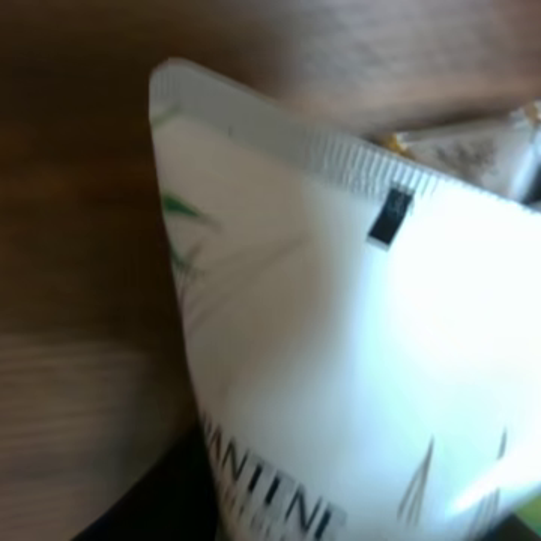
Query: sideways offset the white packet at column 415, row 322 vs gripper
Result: 0.6 in right
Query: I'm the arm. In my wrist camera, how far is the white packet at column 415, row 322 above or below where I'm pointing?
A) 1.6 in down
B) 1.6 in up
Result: B
